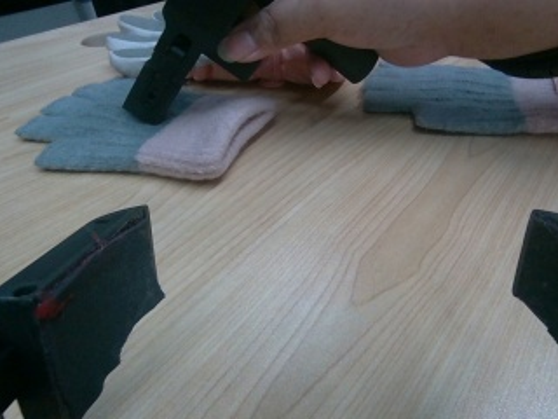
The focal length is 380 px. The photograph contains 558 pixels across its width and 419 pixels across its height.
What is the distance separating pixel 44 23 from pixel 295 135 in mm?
1486

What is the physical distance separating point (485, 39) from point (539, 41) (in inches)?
1.04

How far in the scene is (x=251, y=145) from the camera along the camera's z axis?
23.8 centimetres

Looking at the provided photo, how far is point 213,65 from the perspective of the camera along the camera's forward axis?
28.7 centimetres

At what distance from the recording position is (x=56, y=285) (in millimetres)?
65

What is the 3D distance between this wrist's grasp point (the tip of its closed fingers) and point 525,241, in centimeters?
5.0

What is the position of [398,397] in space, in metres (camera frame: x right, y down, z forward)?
(0.039, 0.061, 0.120)

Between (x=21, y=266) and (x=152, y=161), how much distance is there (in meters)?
0.079

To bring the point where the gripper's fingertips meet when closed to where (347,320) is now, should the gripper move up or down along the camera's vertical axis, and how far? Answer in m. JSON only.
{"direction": "down", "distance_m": 0.034}

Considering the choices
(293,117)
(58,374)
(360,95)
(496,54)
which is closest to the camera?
(58,374)

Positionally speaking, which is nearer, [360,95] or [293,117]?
[293,117]

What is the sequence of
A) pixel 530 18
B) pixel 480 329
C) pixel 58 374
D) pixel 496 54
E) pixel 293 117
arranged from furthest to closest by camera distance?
pixel 293 117 > pixel 496 54 > pixel 530 18 > pixel 480 329 > pixel 58 374

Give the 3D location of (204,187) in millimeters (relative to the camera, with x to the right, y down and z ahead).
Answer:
(-40, -12, 208)

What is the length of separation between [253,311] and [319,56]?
161 mm

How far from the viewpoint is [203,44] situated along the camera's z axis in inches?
7.58

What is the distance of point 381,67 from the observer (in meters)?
0.302

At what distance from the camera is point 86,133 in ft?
0.799

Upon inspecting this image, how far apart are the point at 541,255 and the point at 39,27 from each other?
1.645m

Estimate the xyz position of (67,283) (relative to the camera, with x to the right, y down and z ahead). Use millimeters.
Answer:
(-36, 13, 66)

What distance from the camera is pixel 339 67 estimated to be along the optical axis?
0.754ft

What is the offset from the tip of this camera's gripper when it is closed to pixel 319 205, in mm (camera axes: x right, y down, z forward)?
(5, -10, 79)

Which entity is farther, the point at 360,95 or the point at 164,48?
the point at 360,95

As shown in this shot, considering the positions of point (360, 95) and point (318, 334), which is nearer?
point (318, 334)

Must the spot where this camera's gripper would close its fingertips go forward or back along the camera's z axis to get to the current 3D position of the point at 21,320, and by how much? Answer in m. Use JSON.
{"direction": "back", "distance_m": 0.053}

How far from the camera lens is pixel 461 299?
0.145 meters

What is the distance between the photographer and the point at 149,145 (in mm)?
221

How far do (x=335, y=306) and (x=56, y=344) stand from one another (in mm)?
103
